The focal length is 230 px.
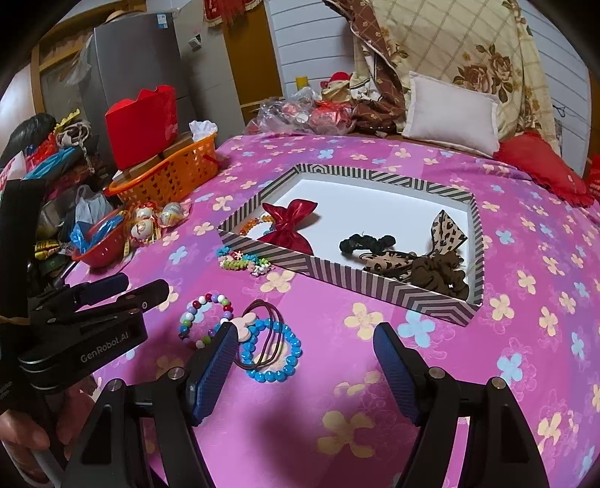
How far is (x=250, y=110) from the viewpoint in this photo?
3.975 feet

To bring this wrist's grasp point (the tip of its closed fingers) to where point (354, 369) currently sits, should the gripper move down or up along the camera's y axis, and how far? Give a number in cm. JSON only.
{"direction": "down", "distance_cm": 5.2}

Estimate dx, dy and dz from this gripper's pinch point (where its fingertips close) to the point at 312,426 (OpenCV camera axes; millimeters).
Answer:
(8, 91, 23)

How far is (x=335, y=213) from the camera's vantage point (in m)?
0.346

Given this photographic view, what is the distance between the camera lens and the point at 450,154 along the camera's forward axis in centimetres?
48.9

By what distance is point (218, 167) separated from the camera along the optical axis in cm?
59.0

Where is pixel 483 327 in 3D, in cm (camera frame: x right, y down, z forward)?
(18.6, 6.3, 17.7)

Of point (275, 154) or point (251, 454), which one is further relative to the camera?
point (275, 154)

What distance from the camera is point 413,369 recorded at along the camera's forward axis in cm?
7.0

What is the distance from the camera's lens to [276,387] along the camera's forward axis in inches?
7.12

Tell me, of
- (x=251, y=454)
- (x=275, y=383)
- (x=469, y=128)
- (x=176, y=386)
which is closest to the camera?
(x=176, y=386)

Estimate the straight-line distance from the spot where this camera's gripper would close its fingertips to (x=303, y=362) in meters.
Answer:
0.082

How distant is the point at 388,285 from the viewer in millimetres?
202

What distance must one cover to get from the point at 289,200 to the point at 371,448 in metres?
0.376

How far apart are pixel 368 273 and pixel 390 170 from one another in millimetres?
313

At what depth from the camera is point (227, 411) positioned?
168mm

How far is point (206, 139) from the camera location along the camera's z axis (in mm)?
483

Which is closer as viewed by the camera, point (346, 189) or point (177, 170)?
point (346, 189)

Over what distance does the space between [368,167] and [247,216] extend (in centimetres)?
29.7

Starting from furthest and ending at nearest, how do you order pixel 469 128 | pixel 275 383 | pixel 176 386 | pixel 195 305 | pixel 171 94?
pixel 469 128 → pixel 171 94 → pixel 195 305 → pixel 275 383 → pixel 176 386

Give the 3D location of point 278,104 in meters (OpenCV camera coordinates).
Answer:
(-0.103, -0.704, 0.824)

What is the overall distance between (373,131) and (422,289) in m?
0.836

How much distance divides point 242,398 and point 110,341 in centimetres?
12.9

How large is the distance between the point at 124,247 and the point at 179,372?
1.494 feet

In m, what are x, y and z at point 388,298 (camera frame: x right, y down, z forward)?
(0.086, 0.032, 0.218)

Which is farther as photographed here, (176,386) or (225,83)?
(225,83)

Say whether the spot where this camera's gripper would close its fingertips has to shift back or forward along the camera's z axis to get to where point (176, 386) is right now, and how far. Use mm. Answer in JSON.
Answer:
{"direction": "back", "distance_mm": 64}
